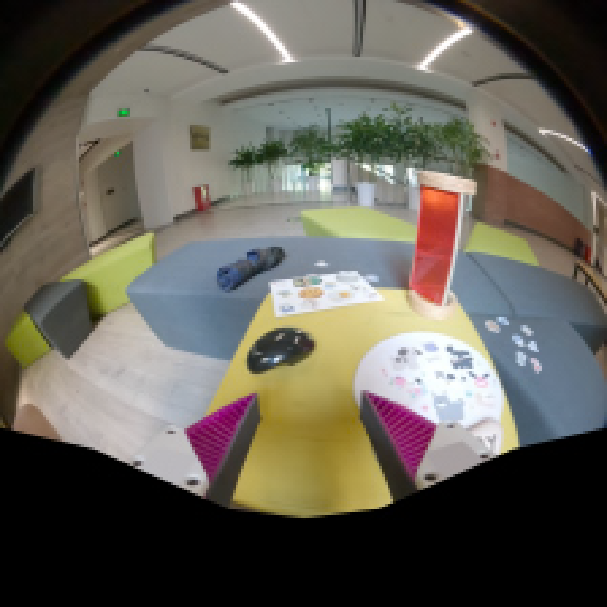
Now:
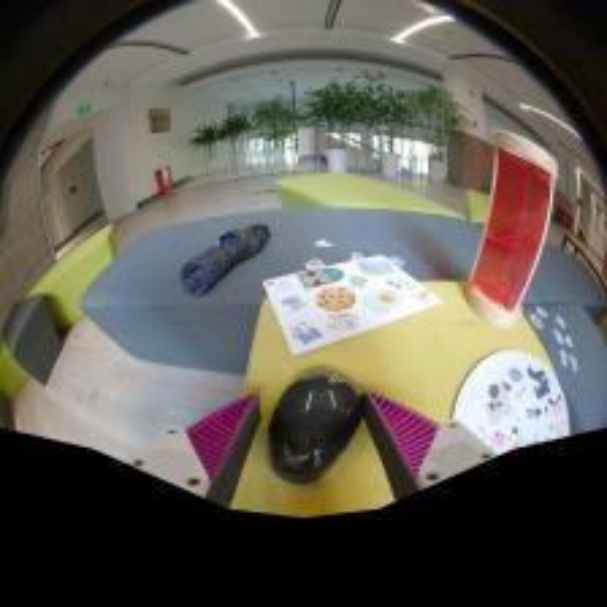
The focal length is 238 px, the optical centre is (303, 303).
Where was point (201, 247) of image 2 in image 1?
[233, 259]
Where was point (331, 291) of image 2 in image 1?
[310, 288]
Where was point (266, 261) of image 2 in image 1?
[277, 273]
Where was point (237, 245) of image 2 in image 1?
[258, 259]
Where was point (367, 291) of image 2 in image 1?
[333, 290]
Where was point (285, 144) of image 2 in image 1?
[320, 174]
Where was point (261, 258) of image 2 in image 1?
[274, 271]
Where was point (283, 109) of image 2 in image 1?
[317, 139]
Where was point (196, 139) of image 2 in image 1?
[234, 161]
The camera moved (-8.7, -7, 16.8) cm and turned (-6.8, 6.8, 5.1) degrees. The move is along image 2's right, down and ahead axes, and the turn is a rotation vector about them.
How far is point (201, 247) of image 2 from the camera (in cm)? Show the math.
Match in image 1: (233, 259)
Lens distortion: too large to triangulate
Depth by eye ≈ 57.3 cm
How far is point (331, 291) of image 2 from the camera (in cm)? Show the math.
Match in image 1: (310, 288)
Lens distortion: small
With the camera's turn undone = (310, 288) rotated by (6.8, -6.8, -5.1) degrees = (279, 260)
Shift in x = 279 - 331 = -52 px
Pixels from centre = 279 - 303 = -24 px
Depth = (focal length × move right - pixels from centre × move ahead) / shift = (238 × (-8.7) - (-24) × 16.8) / (-52) = (-2070.6 - (-403.2)) / (-52) = -1667.4 / (-52) = 32.1 cm
